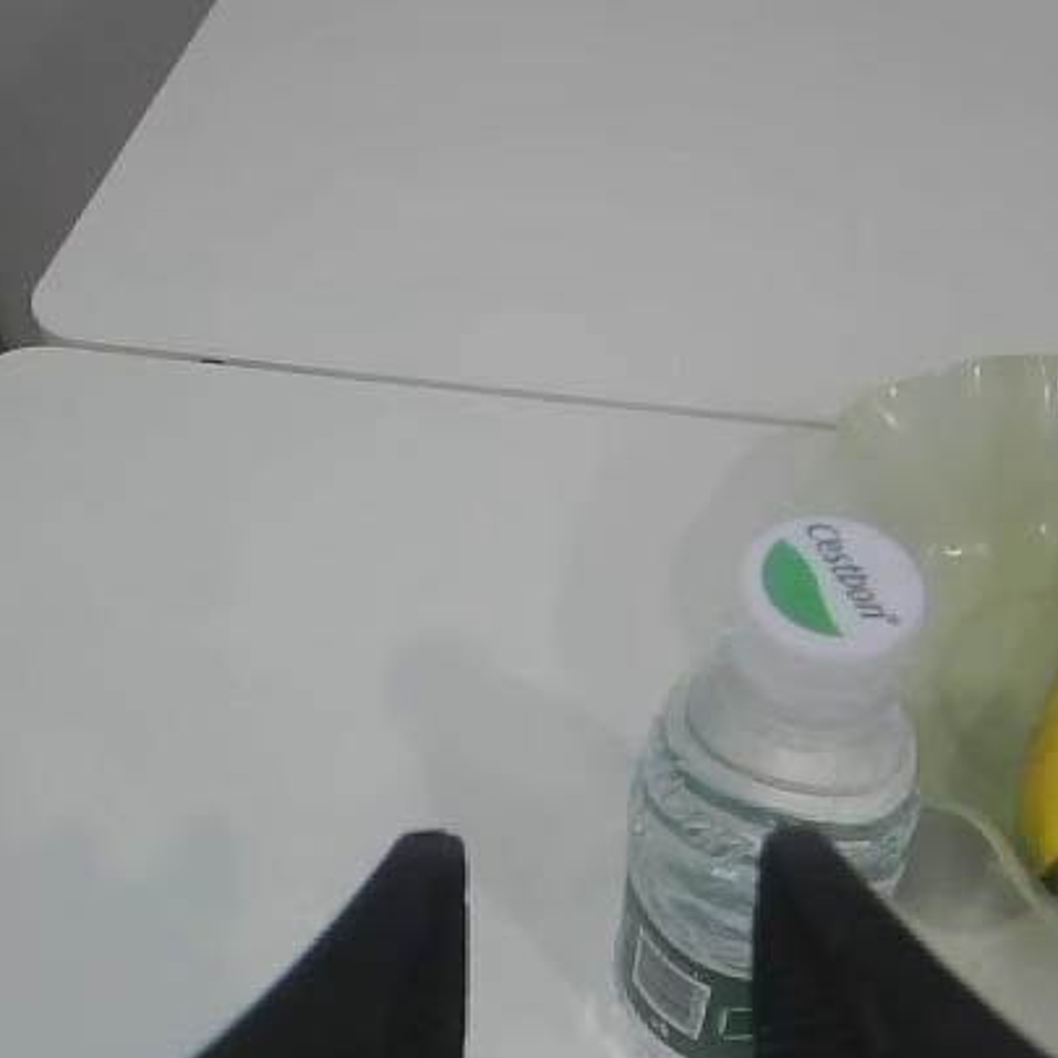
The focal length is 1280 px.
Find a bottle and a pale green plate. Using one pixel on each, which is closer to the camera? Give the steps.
Bottle: at (785, 730), depth ≈ 23.0 cm
Pale green plate: at (1012, 468), depth ≈ 44.9 cm
Compare the depths: 23.0 < 44.9
Closer to the camera: bottle
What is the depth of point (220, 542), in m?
0.454
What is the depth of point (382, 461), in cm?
48.2
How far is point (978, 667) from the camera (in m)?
0.426
